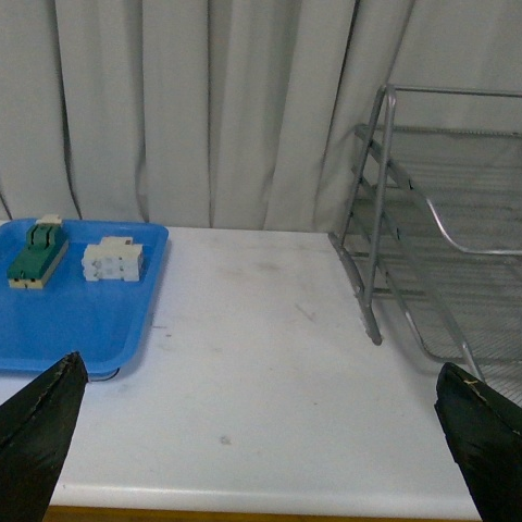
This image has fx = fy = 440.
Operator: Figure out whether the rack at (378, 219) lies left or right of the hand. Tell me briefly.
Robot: Relative to the gripper, the rack at (378, 219) is on the right.
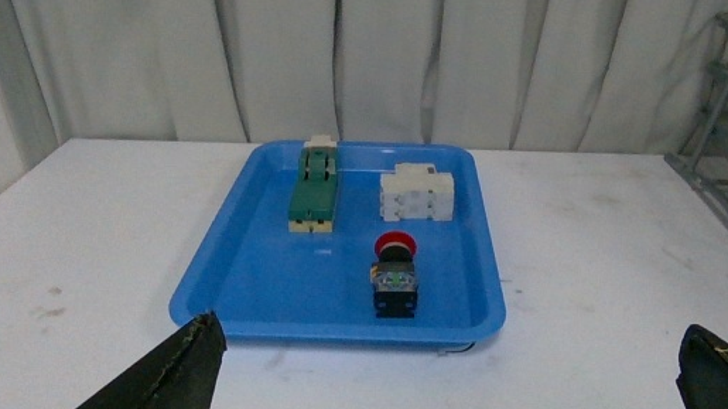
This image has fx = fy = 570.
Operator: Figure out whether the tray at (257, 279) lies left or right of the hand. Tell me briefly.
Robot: Relative to the gripper, the tray at (257, 279) is on the left.
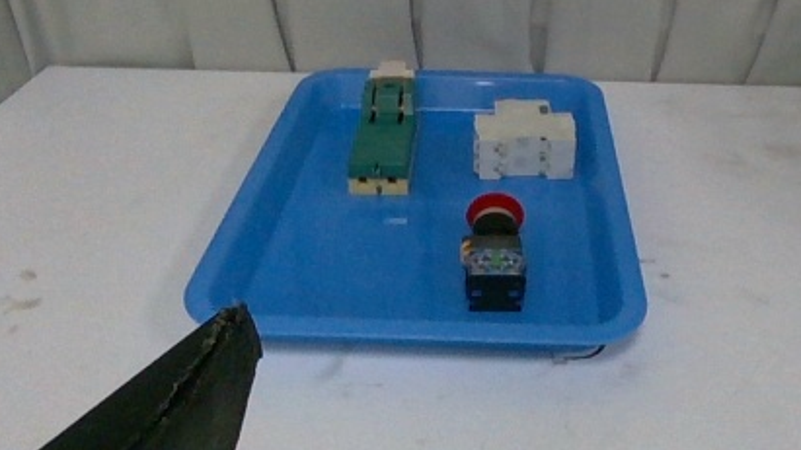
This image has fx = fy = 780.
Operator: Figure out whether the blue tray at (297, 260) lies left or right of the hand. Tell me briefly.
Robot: Relative to the gripper, the blue tray at (297, 260) is on the left.
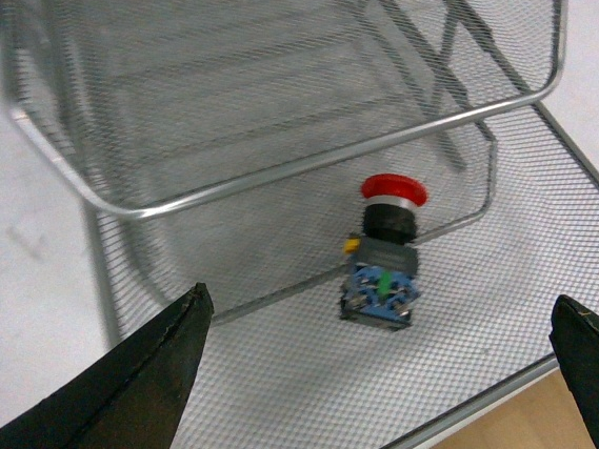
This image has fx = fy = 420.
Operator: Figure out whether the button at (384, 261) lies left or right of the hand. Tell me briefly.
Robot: Relative to the gripper, the button at (384, 261) is on the right.
